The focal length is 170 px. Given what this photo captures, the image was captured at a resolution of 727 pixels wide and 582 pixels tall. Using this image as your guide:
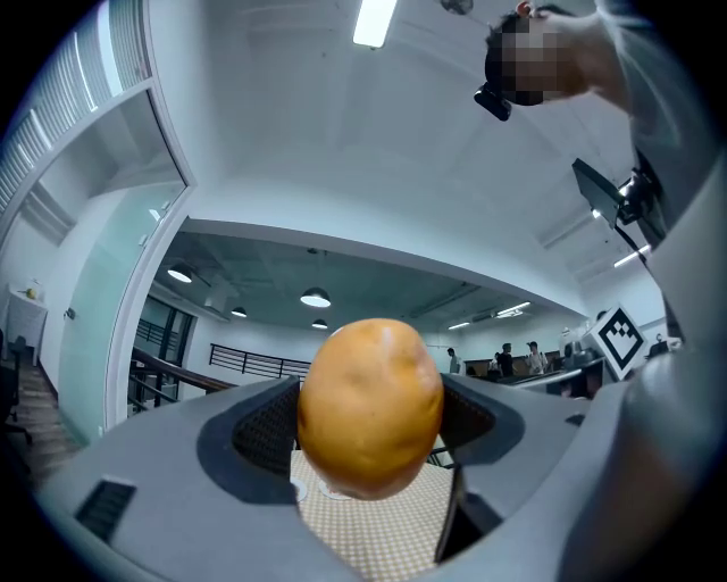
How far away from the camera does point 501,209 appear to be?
2326mm

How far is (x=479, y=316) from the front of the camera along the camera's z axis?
18.670 feet

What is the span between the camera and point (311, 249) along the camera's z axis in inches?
108.76

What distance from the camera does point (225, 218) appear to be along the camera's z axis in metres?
1.149

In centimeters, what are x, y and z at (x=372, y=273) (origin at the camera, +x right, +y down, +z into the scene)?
(21.1, -50.3, 455.8)

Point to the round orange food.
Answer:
[369, 408]

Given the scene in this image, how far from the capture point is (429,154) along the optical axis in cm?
186.5

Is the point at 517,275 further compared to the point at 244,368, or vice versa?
the point at 244,368

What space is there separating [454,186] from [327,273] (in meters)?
3.581

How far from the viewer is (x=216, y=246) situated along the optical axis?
3470 millimetres

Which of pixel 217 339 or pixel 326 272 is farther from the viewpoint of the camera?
pixel 217 339

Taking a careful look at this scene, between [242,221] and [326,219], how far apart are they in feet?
2.333

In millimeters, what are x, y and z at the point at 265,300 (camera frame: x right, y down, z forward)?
(-3903, 339, 6210)

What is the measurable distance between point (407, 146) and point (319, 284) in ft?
14.043

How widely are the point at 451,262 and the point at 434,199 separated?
922mm

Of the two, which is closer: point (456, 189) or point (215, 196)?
point (215, 196)

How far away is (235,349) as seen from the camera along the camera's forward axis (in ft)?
18.433

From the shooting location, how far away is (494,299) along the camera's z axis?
5.007m
